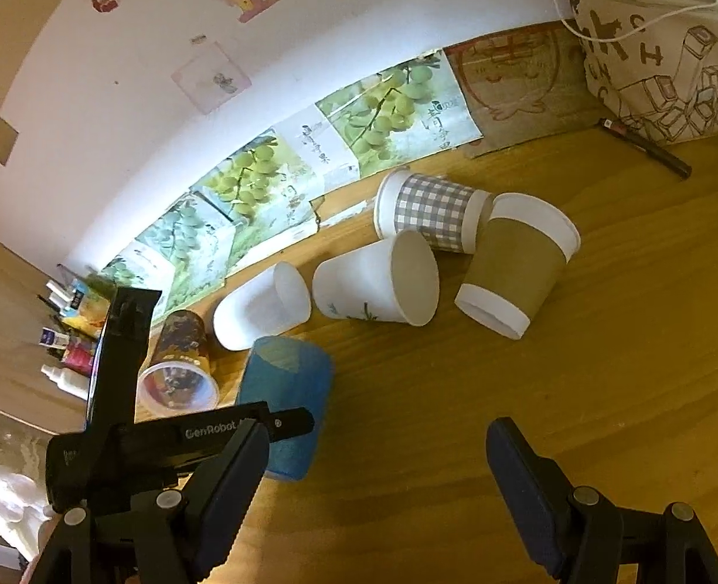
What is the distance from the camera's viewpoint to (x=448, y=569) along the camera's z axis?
179 mm

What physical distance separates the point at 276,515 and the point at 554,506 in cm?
26.6

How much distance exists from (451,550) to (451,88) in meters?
0.44

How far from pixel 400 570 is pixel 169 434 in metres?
0.18

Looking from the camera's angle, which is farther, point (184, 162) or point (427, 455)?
point (184, 162)

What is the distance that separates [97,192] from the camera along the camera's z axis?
1.398 feet

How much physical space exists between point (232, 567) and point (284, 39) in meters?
0.52

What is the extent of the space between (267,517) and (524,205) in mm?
315

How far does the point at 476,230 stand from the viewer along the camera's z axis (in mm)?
255

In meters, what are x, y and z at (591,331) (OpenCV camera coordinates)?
(0.162, 0.024, 0.214)

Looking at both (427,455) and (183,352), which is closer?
(427,455)

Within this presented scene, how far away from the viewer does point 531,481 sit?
0.07m

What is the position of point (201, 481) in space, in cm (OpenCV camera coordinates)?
(-4.1, 4.7, 7.6)

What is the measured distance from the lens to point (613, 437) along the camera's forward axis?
172 millimetres

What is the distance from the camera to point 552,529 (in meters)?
0.06

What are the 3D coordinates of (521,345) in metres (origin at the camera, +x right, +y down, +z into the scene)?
(0.115, 0.036, 0.236)

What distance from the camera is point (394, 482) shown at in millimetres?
230

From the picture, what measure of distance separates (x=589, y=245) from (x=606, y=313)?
61 millimetres

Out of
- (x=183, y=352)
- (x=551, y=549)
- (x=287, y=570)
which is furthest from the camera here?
(x=183, y=352)

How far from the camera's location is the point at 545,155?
312mm

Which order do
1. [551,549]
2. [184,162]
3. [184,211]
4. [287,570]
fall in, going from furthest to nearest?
[184,211], [184,162], [287,570], [551,549]

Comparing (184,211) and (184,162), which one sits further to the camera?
(184,211)

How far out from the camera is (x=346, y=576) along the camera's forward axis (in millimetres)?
205
